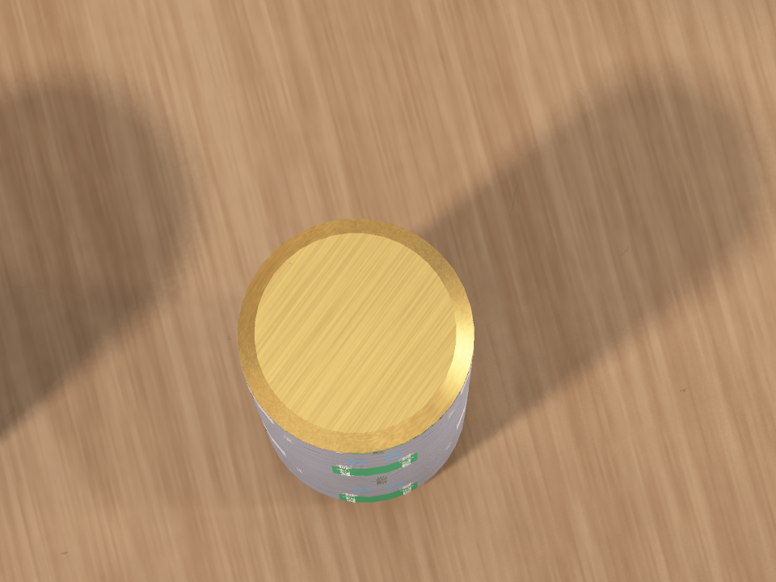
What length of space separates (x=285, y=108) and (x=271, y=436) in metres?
0.110

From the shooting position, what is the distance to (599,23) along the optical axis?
0.872m

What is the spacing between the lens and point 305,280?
0.727 metres

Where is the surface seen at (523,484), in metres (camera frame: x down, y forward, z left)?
(0.051, 0.854, -0.035)

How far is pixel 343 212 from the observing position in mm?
865

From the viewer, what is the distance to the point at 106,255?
2.834ft

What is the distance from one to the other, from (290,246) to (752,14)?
0.196m

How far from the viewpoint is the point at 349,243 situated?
28.65 inches

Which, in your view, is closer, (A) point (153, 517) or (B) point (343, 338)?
(B) point (343, 338)

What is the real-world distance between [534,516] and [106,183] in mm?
144

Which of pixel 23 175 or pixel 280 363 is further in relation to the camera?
pixel 23 175

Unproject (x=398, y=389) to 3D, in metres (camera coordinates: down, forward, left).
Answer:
(0.022, 0.723, -0.002)

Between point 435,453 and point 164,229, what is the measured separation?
115mm

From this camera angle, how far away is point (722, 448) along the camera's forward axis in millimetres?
855

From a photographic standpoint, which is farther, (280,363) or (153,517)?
(153,517)

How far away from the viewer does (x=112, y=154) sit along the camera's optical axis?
86.8 centimetres

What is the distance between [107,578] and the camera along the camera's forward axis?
0.851 metres
